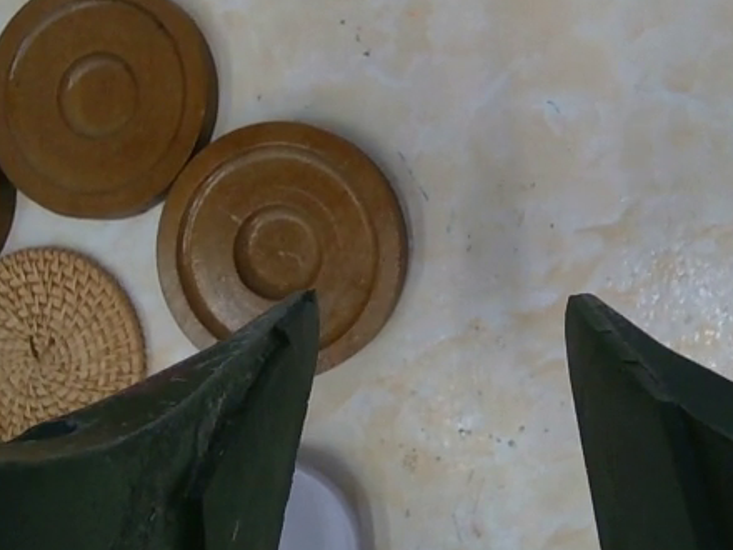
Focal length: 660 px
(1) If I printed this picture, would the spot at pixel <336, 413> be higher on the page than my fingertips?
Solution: No
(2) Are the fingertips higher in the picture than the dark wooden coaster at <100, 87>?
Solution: No
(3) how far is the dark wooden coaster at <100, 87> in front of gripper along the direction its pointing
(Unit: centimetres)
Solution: 15.2 cm
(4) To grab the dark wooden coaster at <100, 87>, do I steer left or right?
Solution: Left
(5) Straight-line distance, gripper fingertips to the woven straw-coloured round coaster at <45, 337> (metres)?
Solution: 0.237 m
